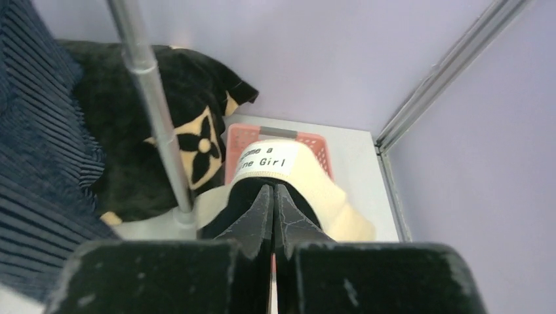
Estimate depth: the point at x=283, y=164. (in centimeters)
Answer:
15.2 centimetres.
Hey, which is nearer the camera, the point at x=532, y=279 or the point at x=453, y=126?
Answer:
The point at x=532, y=279.
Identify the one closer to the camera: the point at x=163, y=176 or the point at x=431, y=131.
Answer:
The point at x=163, y=176.
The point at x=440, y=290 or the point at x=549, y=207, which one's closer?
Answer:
The point at x=440, y=290.
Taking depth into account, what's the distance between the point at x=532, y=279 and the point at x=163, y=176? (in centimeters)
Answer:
56.2 centimetres.
